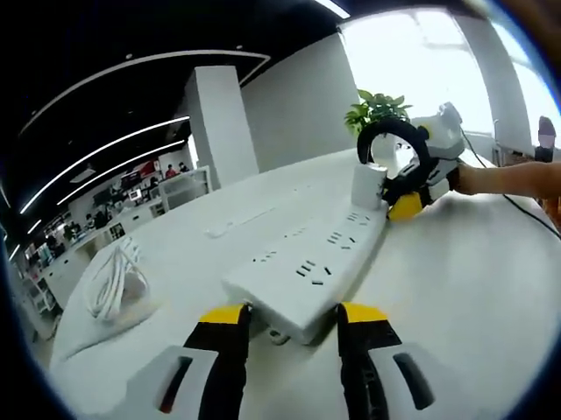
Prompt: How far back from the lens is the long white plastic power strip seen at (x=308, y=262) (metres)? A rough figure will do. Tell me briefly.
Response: Around 0.13 meters.

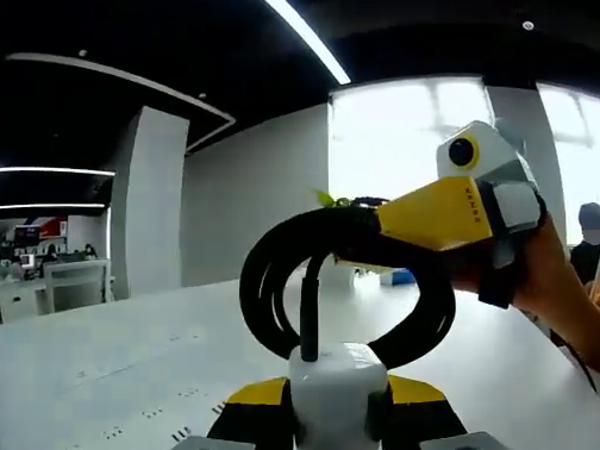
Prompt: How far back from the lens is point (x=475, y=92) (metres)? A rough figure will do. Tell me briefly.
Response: Around 1.88 meters.

